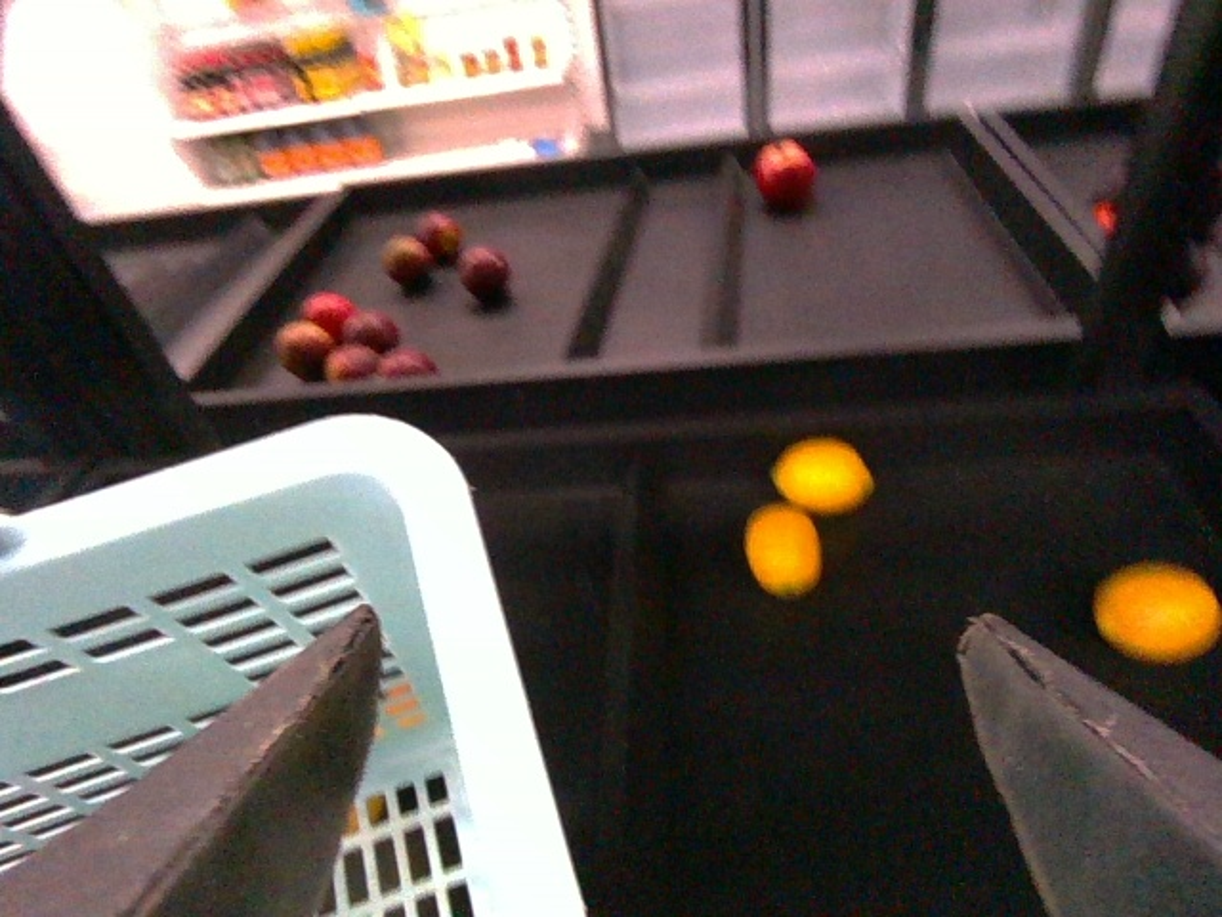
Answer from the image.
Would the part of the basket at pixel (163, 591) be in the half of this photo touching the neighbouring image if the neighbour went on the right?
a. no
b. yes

a.

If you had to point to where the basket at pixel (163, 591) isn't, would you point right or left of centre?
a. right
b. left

a.

